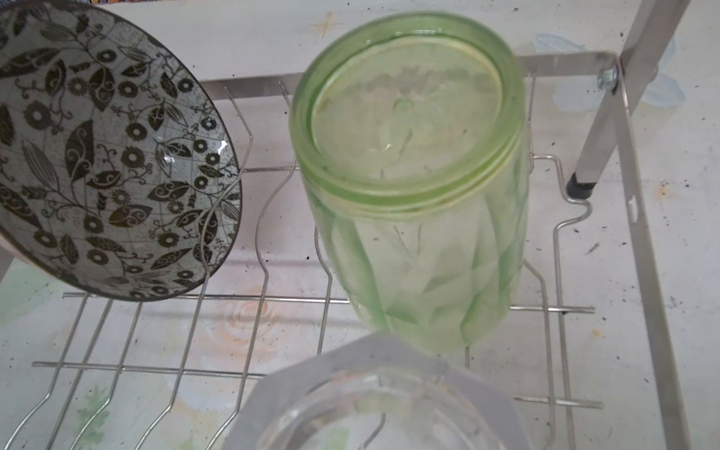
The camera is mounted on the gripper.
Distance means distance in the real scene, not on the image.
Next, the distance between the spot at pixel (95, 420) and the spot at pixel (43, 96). roughly 17.5 cm
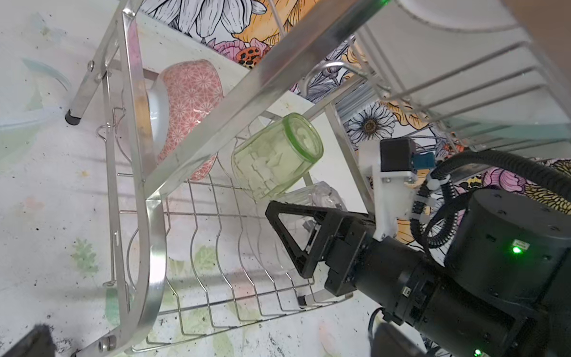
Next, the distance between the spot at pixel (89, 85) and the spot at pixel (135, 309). roughly 21.9 cm
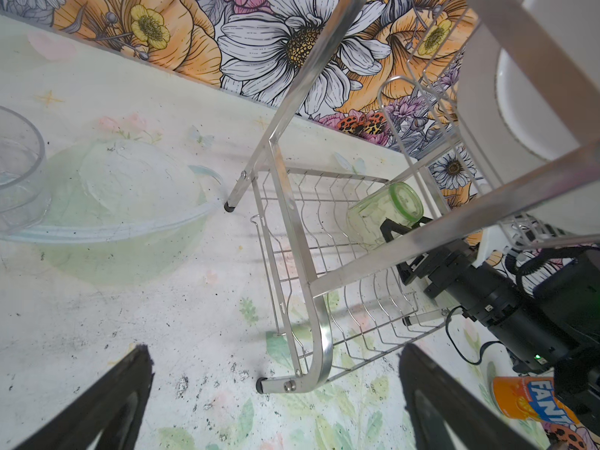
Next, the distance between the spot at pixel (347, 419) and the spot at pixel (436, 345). roughly 26.1 cm
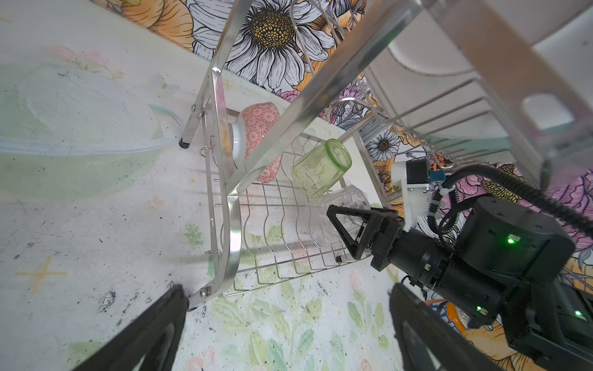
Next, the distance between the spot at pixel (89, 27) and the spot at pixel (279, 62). roughly 38.4 cm
